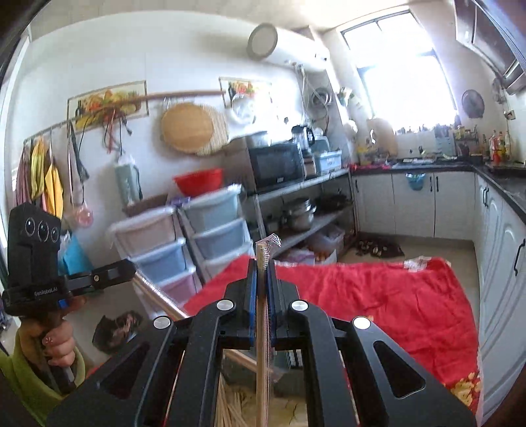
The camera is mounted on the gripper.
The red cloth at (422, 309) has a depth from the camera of 30 cm.
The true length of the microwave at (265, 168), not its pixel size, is 54 cm.
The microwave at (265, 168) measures 27 cm across.
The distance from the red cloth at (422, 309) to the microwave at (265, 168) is 105 cm.
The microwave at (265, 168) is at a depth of 117 cm.
